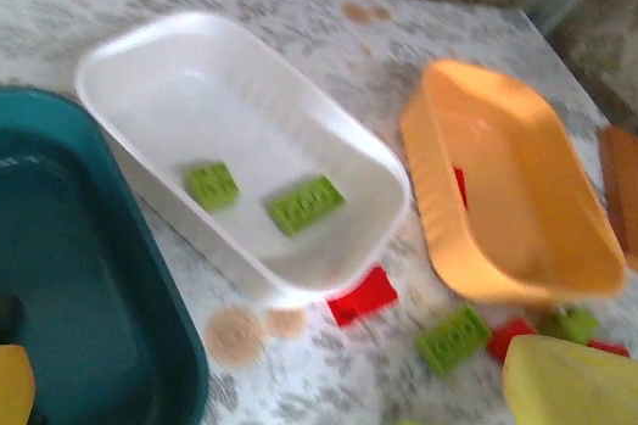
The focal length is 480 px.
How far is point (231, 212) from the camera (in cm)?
37.5
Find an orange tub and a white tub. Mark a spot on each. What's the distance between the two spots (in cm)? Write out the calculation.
Orange tub: at (497, 191), depth ≈ 48.9 cm
White tub: at (351, 161), depth ≈ 40.2 cm
Gap across the image ≈ 17.1 cm
Depth gap = 48.9 - 40.2 = 8.7 cm
Straight-line distance = √(gap across the image² + depth gap²) = √(17.1² + 8.7²) = 19.2 cm
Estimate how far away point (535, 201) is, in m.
0.484
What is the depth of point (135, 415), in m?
0.278
